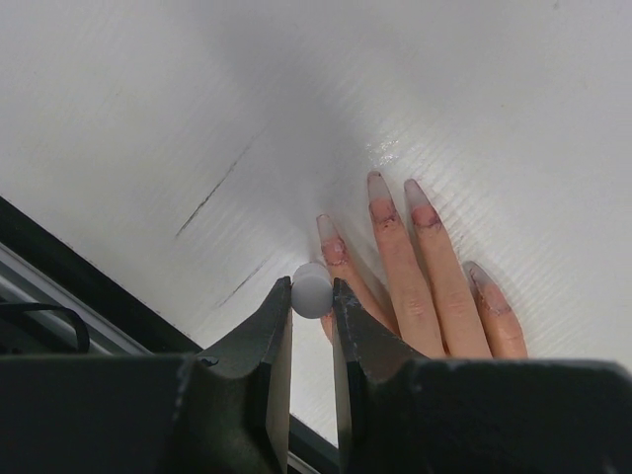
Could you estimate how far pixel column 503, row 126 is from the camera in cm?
about 16.9 cm
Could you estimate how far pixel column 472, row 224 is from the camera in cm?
about 18.3 cm
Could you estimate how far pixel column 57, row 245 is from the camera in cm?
about 19.9 cm
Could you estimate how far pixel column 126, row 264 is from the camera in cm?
about 19.6 cm
